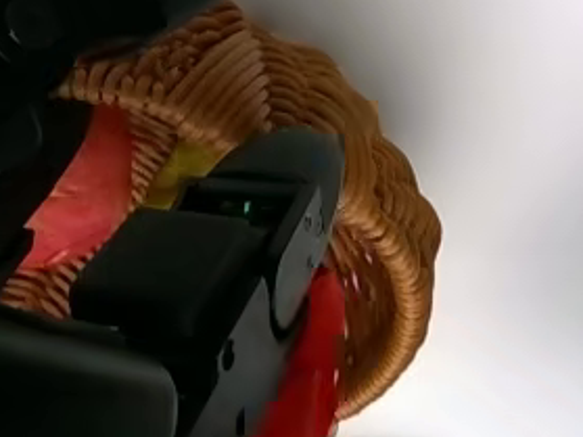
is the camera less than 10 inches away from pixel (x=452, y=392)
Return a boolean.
False
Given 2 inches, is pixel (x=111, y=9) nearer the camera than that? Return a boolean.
False
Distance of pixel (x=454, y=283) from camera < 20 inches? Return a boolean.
True
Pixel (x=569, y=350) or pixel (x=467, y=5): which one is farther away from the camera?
pixel (x=569, y=350)
